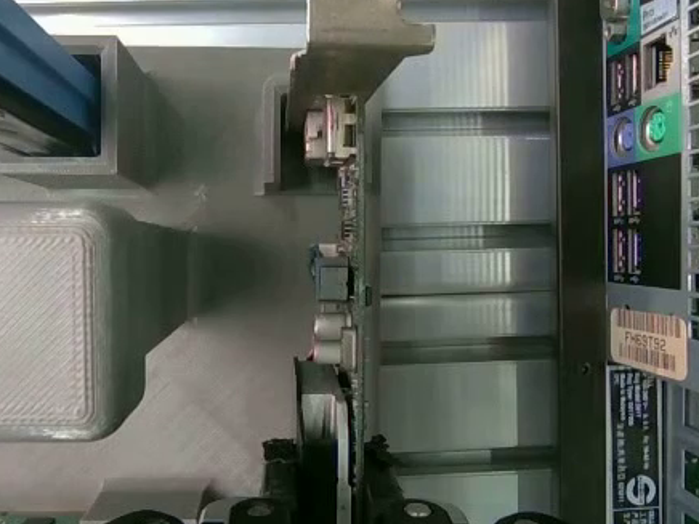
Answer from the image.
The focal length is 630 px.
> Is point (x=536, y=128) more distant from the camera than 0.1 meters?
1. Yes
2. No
1.
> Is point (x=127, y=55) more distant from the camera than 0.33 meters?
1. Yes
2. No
2.
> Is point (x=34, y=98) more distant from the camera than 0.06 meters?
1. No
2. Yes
2.
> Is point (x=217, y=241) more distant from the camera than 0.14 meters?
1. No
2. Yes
2.
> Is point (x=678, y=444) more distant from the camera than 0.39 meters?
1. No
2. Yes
1.
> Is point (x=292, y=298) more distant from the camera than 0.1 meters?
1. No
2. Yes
2.
